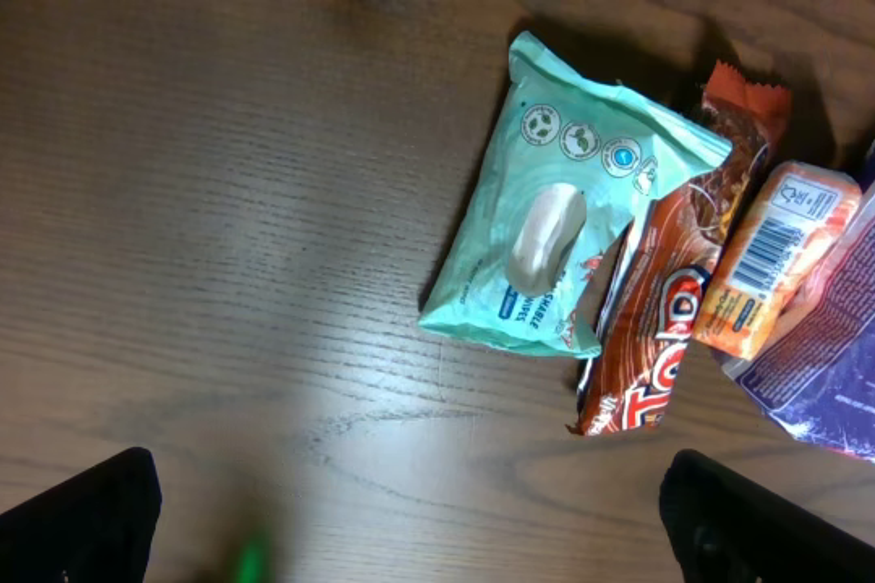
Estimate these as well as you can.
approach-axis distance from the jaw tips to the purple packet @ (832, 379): 101 mm
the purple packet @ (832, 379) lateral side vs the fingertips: right
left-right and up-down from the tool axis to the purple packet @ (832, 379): 170 mm right and 51 mm down
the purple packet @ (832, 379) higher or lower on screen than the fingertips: higher
